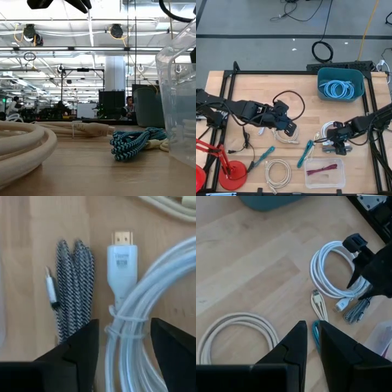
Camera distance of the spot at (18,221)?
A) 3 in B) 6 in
B
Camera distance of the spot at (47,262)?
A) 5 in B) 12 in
A
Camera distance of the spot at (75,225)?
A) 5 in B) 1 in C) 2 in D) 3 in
A
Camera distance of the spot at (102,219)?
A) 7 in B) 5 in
B
